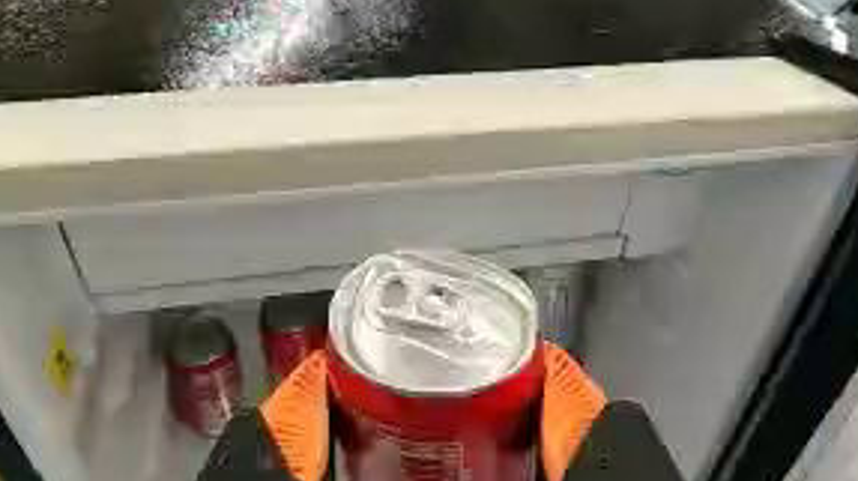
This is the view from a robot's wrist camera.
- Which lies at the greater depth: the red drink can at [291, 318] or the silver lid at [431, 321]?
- the red drink can
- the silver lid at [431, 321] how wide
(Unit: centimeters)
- 5.1 cm
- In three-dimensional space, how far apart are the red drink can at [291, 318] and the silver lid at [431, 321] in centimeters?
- 45.4 cm
